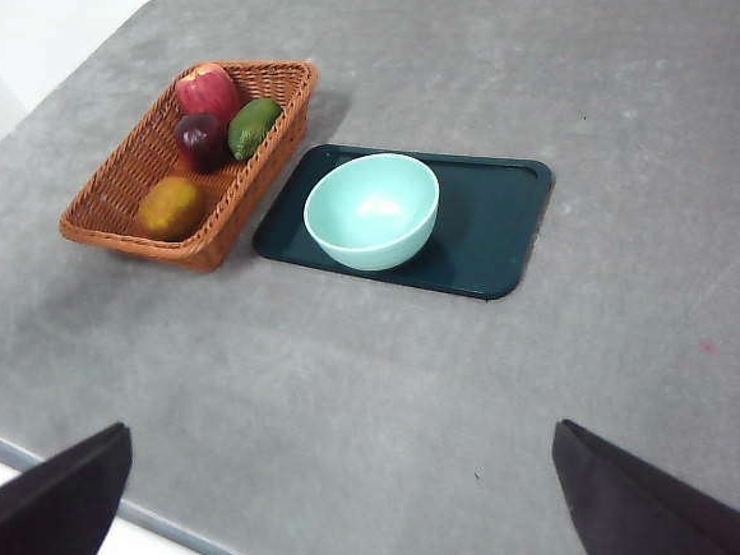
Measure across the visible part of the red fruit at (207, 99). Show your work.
Actual span ≈ 6.2 cm
Endpoints: (188, 113), (232, 82)
Apparent span = √((232 − 188)² + (113 − 82)²) = 54 px
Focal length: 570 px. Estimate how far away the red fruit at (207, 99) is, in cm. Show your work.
Depth = focal length × actual span / apparent span = 570 × 6.2 / 54 = 65.4 cm
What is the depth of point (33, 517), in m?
0.09
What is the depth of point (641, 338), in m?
0.43
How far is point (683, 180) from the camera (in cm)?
50.5
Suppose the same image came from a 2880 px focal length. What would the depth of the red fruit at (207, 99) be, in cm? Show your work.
Depth = focal length × actual span / apparent span = 2880 × 6.2 / 54 = 330.7 cm
